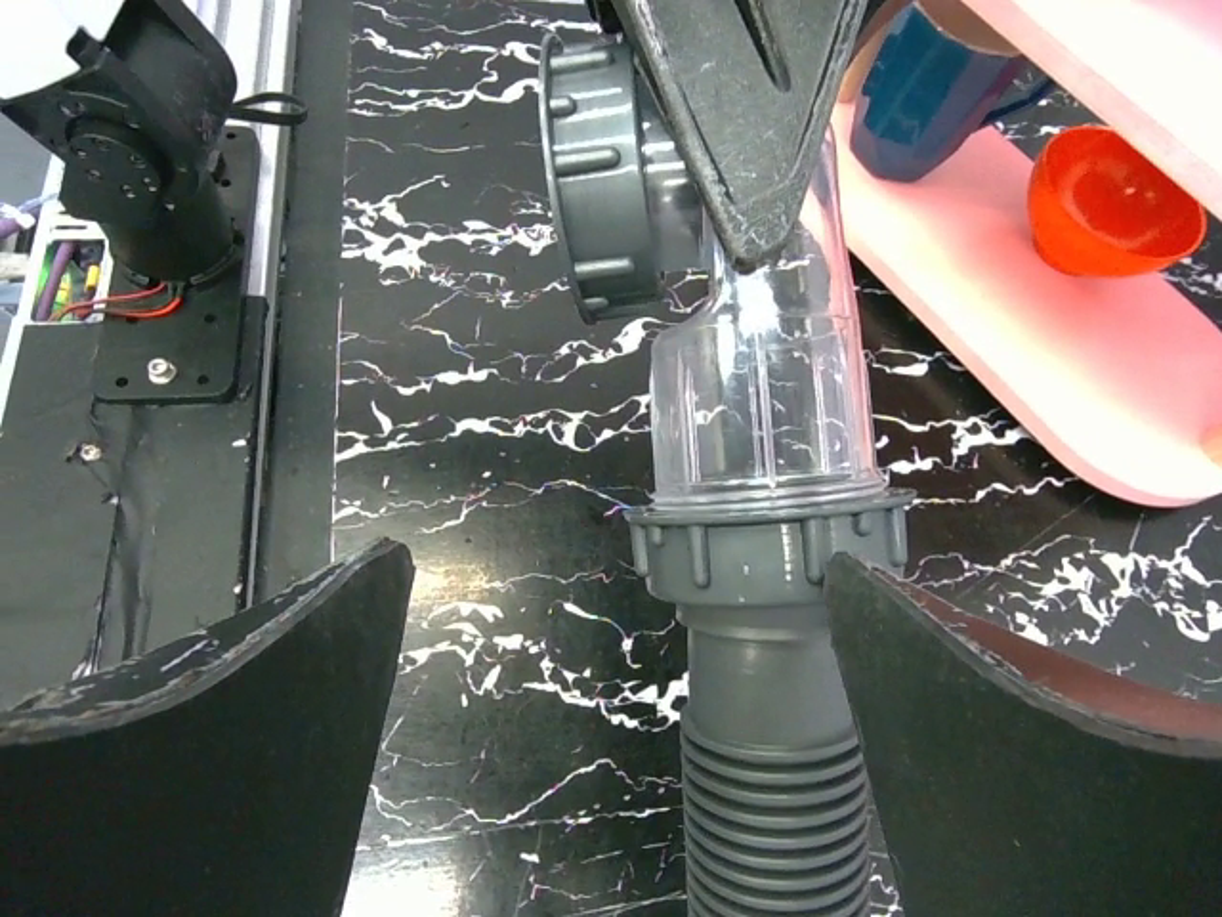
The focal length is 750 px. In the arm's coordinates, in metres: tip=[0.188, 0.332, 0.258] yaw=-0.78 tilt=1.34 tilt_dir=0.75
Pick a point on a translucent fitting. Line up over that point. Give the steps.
Translucent fitting: pixel (757, 383)
Spot straight below the gripper: (532, 730)
Gap right in the picture: about 0.031 m
Gap up in the picture: about 0.039 m
Picture right, in the arm's axes = (cos(yaw), sin(yaw)) = (cos(-0.78), sin(-0.78)) = (0.711, -0.703)
Picture up, in the arm's axes = (-sin(yaw), cos(yaw)) = (0.703, 0.711)
Move = gap right * picture right + gap up * picture up = 0.031 * (0.711, -0.703) + 0.039 * (0.703, 0.711) = (0.049, 0.006) m
Goal = tip + move = (0.188, 0.332) + (0.049, 0.006) = (0.237, 0.338) m
Distance to move = sqrt(0.049^2 + 0.006^2) = 0.049 m
Lined up to begin with (within 0.02 m)? 0.049 >= 0.02, so no
